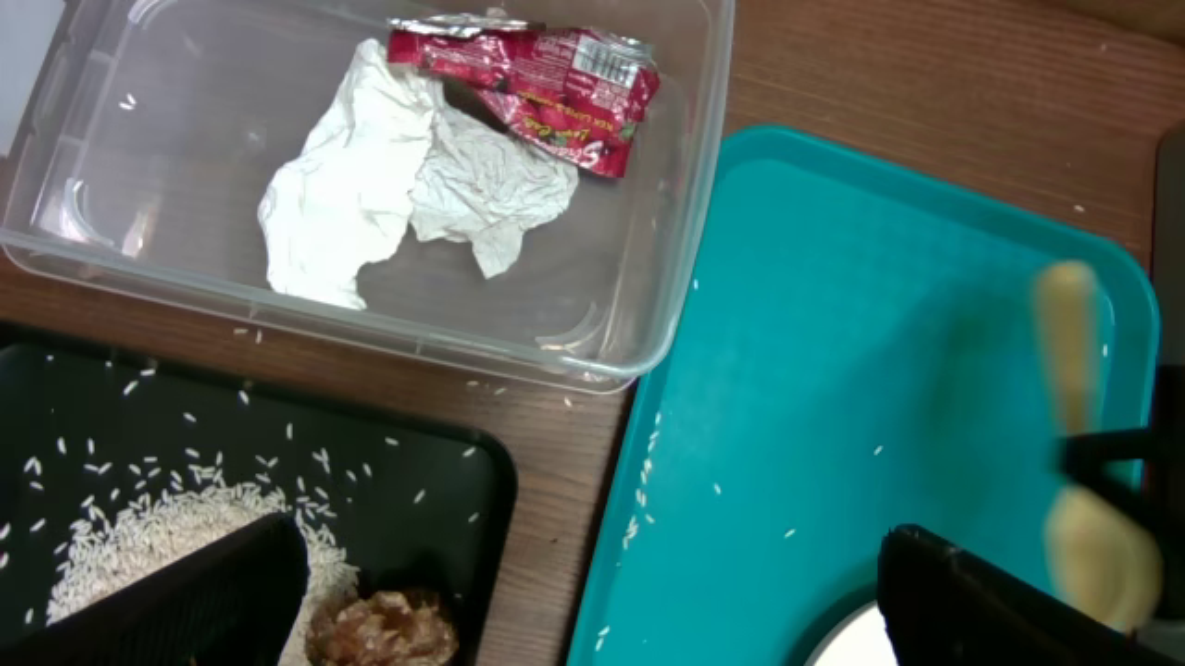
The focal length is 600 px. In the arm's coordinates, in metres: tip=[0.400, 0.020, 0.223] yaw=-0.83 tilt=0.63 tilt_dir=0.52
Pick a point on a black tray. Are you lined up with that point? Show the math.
Black tray: pixel (417, 546)
Spot straight below the gripper: (523, 464)
Offset right in the image ≈ -0.053 m
Offset up in the image ≈ -0.041 m
Image right, in the arm's axes = (cos(yaw), sin(yaw)) = (cos(-0.83), sin(-0.83)) = (0.675, -0.738)
Image up, in the arm's axes = (-sin(yaw), cos(yaw)) = (0.738, 0.675)
Move = offset right · image right + offset up · image up = -0.053 · (0.675, -0.738) + (-0.041) · (0.738, 0.675) = (-0.066, 0.011) m
New position = tip + move = (0.400, 0.020) + (-0.066, 0.011) = (0.334, 0.031) m
Distance to move = √((-0.066)² + 0.011²) = 0.067 m
Lined up (within 0.02 m)? 0.067 ≥ 0.02, so no
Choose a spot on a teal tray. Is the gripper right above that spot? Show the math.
Teal tray: pixel (841, 400)
Spot straight below the gripper: (523, 464)
Offset right in the image ≈ 0.180 m
Offset up in the image ≈ 0.036 m
Image right, in the arm's axes = (cos(yaw), sin(yaw)) = (cos(-0.83), sin(-0.83)) = (0.675, -0.738)
Image up, in the arm's axes = (-sin(yaw), cos(yaw)) = (0.738, 0.675)
Move = offset right · image right + offset up · image up = 0.180 · (0.675, -0.738) + 0.036 · (0.738, 0.675) = (0.148, -0.109) m
New position = tip + move = (0.400, 0.020) + (0.148, -0.109) = (0.548, -0.089) m
Distance to move = √(0.148² + (-0.109)²) = 0.184 m
Lined up (within 0.02 m)? 0.184 ≥ 0.02, so no
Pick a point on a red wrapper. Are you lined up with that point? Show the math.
Red wrapper: pixel (565, 82)
Spot straight below the gripper: (523, 464)
Offset right in the image ≈ 0.014 m
Offset up in the image ≈ 0.199 m
Image right, in the arm's axes = (cos(yaw), sin(yaw)) = (cos(-0.83), sin(-0.83)) = (0.675, -0.738)
Image up, in the arm's axes = (-sin(yaw), cos(yaw)) = (0.738, 0.675)
Move = offset right · image right + offset up · image up = 0.014 · (0.675, -0.738) + 0.199 · (0.738, 0.675) = (0.156, 0.124) m
New position = tip + move = (0.400, 0.020) + (0.156, 0.124) = (0.556, 0.144) m
Distance to move = √(0.156² + 0.124²) = 0.199 m
Lined up (within 0.02 m)? 0.199 ≥ 0.02, so no
